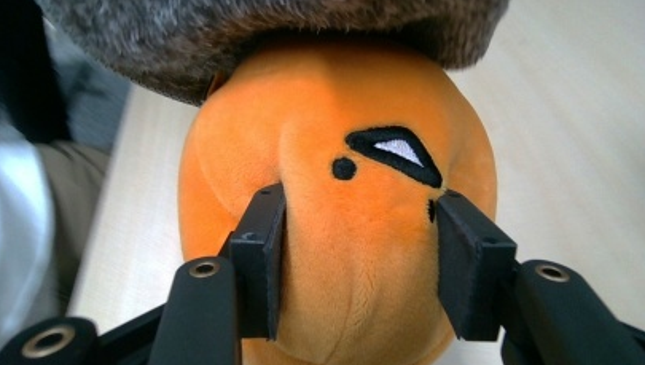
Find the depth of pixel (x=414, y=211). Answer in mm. About 85 millimetres.
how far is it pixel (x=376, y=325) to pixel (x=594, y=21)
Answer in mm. About 457 millimetres.
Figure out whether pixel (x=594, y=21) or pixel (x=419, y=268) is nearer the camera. Pixel (x=419, y=268).
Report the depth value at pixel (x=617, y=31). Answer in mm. About 365 millimetres.
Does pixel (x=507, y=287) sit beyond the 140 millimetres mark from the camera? No.
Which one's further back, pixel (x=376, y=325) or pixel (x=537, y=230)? Pixel (x=537, y=230).
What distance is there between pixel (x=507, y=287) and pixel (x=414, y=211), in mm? About 26 millimetres.
